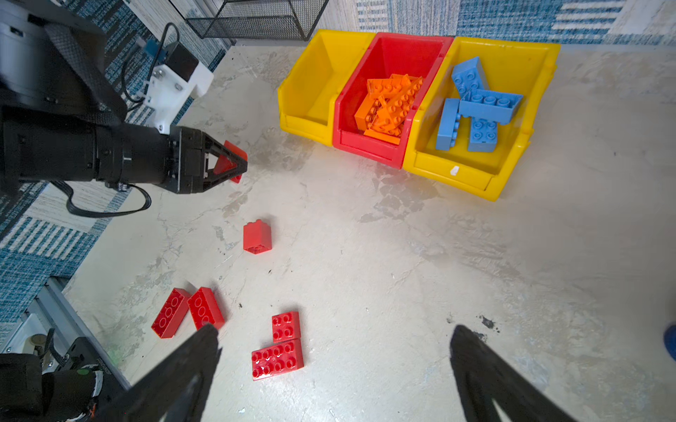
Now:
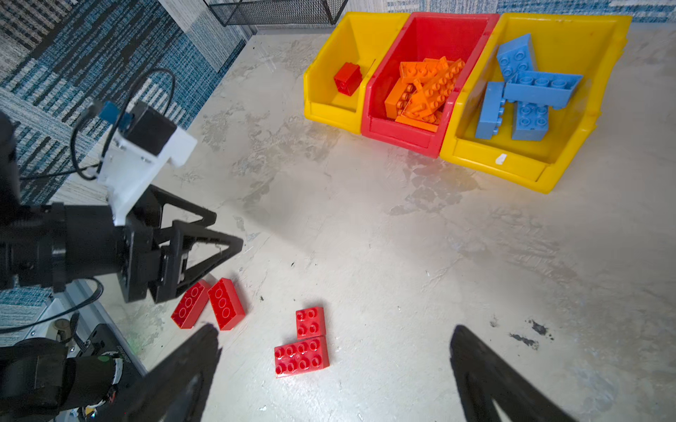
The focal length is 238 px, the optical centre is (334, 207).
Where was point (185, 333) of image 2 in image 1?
[166, 343]
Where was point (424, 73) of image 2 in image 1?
[389, 89]
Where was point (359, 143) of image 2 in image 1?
[332, 154]
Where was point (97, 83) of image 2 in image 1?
hidden
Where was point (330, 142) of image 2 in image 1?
[305, 153]
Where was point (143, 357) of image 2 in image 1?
[124, 368]
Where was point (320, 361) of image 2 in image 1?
[294, 363]
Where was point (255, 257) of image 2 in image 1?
[233, 266]
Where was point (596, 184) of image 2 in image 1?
[538, 192]
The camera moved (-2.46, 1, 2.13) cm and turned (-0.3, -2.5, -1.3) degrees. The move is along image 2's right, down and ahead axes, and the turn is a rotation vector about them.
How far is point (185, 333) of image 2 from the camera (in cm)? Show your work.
In image 1: (166, 343)
Lens distortion: small, but non-square pixels can throw off triangulation
Estimated depth ~ 37.6 cm
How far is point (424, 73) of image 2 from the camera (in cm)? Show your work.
In image 1: (389, 89)
Lens distortion: small, but non-square pixels can throw off triangulation
Estimated depth ~ 35.7 cm
